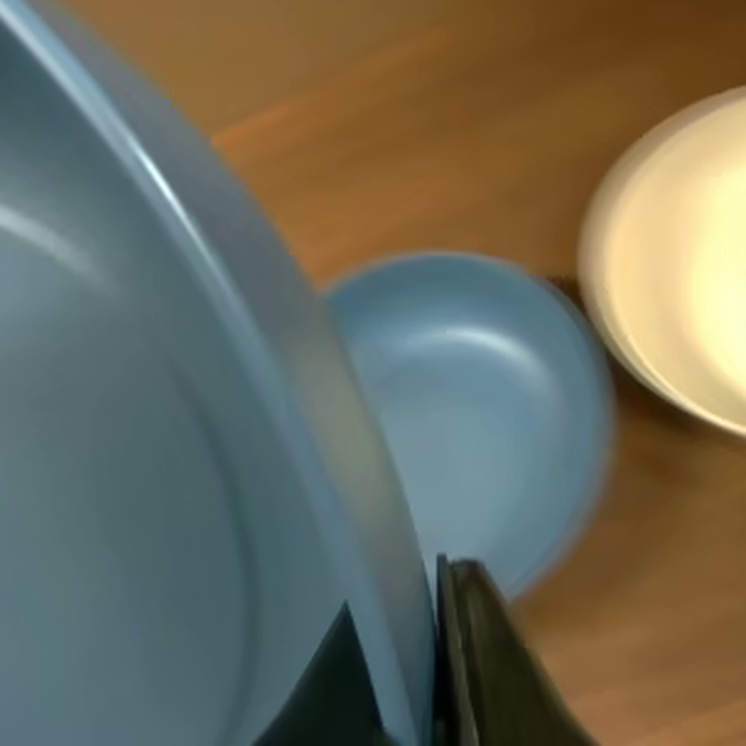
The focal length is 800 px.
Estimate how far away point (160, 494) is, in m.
0.126
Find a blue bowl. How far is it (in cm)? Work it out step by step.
Location: (477, 357)
Opposite edges: (435, 252), (556, 564)
Apparent size = √((556 − 435)² + (564 − 252)²) = 335 px
True size ≈ 17.5 cm
Depth = focal length × true size ÷ apparent size = 800 × 17.5 ÷ 335 = 41.8 cm
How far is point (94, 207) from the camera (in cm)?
11.8
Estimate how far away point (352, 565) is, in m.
0.067
